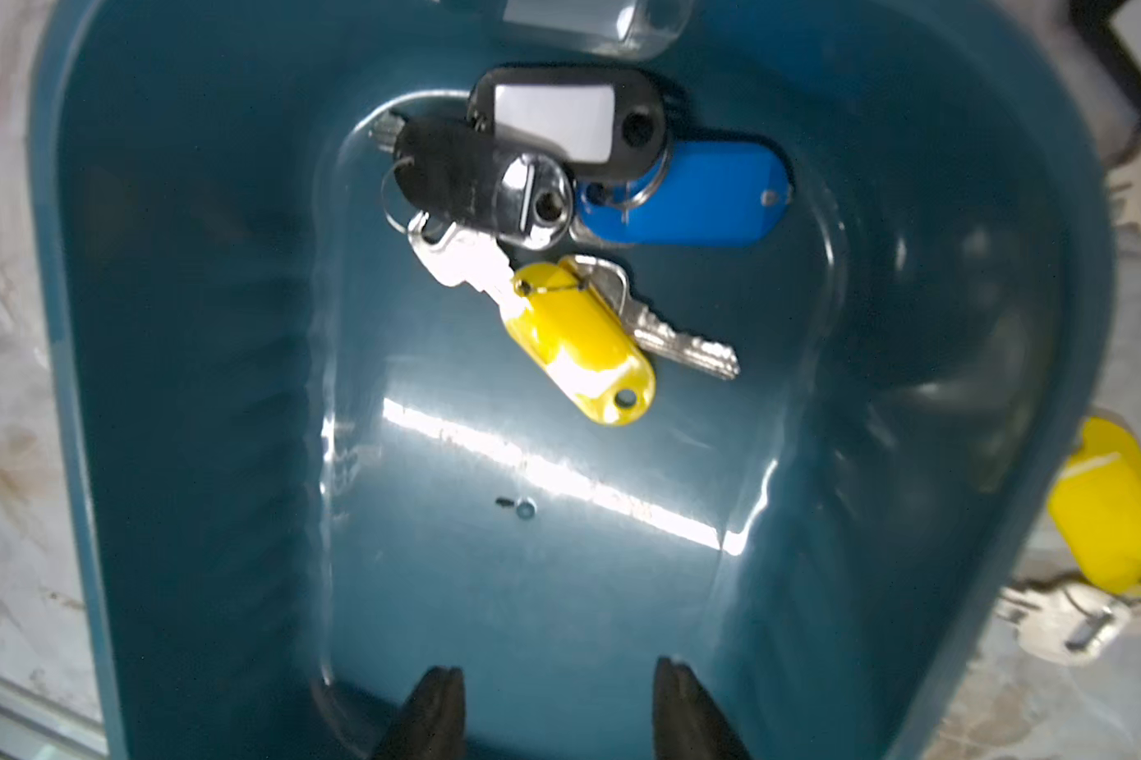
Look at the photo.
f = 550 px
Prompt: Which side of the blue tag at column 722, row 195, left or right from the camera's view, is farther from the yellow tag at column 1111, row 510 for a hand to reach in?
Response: left

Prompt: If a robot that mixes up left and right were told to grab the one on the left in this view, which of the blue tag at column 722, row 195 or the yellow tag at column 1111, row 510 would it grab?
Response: the yellow tag

